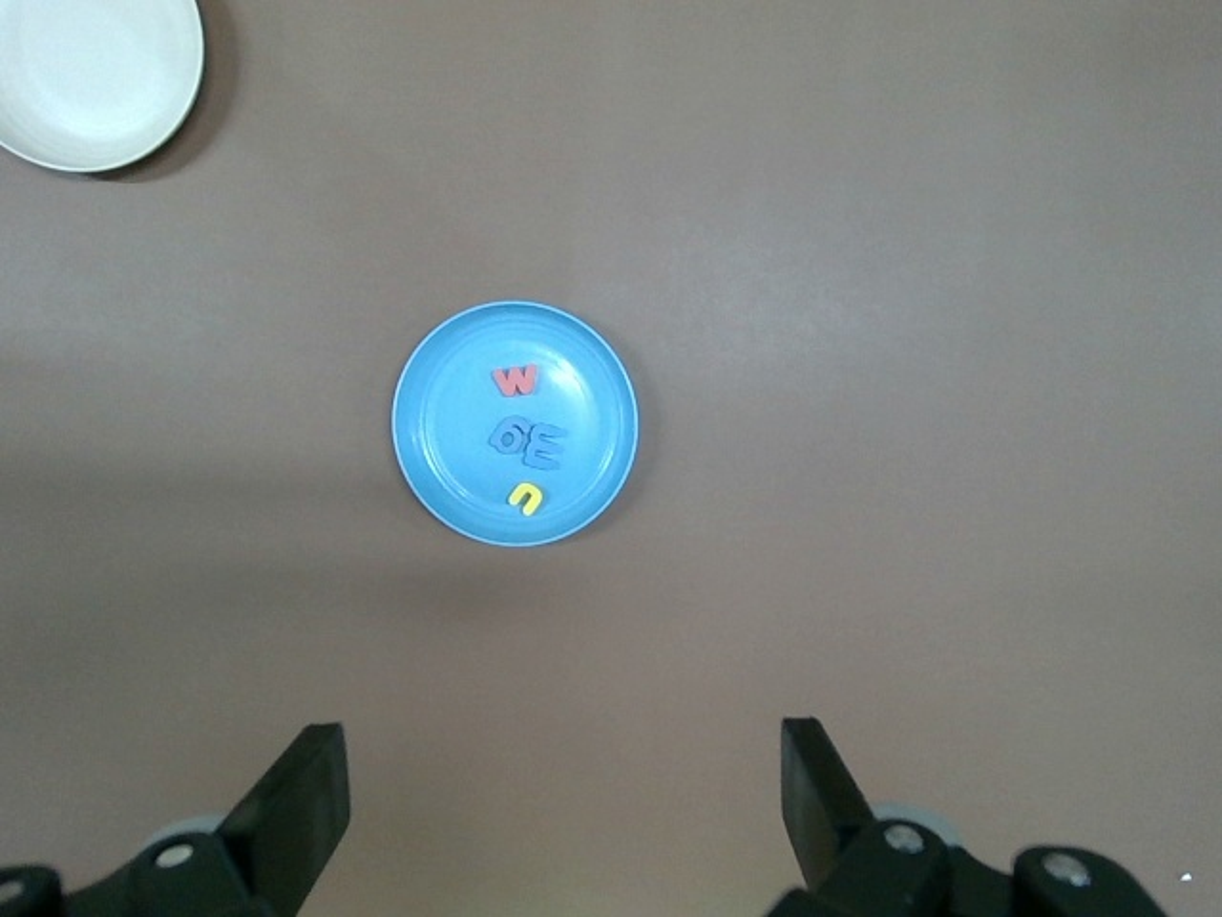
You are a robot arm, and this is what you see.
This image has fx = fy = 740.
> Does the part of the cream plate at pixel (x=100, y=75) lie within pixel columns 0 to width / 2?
yes
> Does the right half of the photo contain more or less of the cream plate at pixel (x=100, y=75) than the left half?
less
